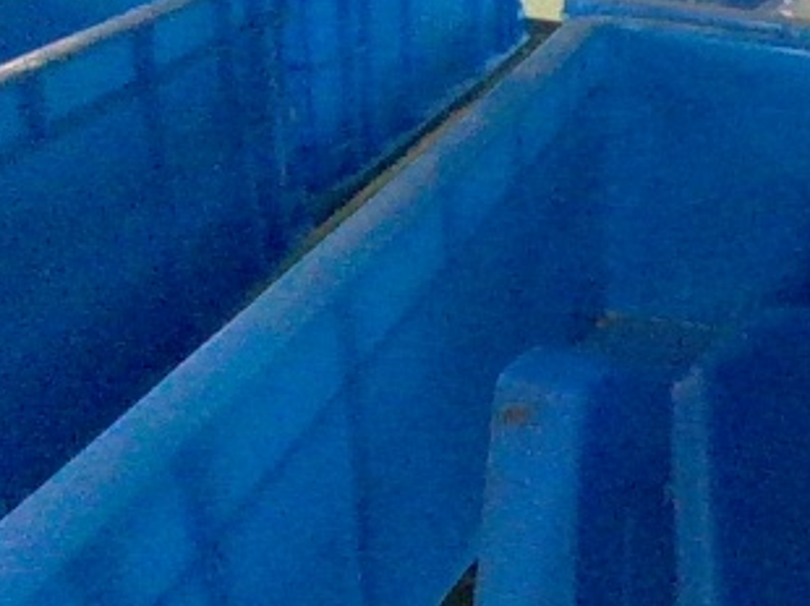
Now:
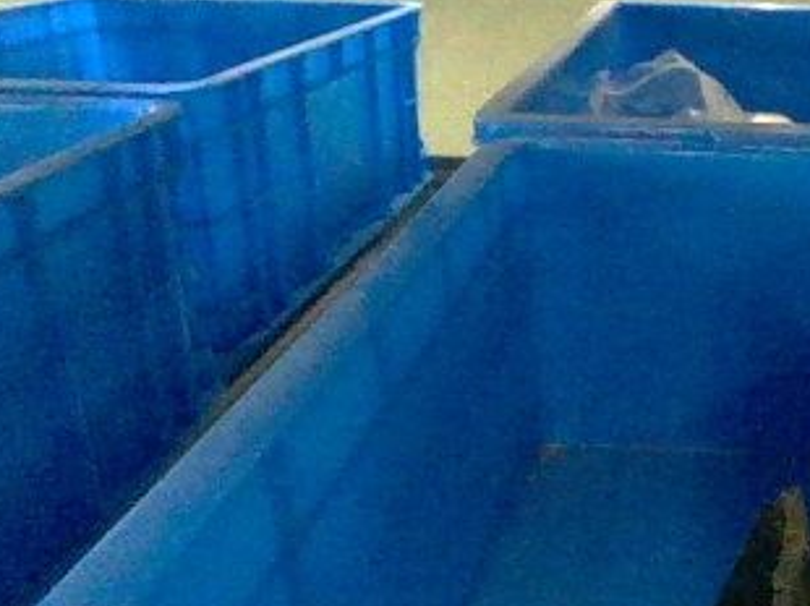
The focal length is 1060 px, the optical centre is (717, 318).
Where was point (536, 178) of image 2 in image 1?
[618, 59]
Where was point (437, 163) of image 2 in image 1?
[534, 25]
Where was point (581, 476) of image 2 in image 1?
[635, 346]
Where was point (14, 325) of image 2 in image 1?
[130, 150]
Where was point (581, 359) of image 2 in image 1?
[646, 235]
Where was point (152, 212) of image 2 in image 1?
[259, 54]
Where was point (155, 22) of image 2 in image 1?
out of view
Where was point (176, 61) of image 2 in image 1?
out of view
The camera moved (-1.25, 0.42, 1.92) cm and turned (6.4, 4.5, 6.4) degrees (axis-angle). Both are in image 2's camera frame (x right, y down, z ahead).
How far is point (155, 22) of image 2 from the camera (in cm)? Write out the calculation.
Match in image 1: out of view, so can't triangulate
Depth ~ 92.8 cm
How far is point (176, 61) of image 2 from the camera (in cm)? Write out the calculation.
Match in image 1: out of view, so can't triangulate
Depth ~ 93.5 cm
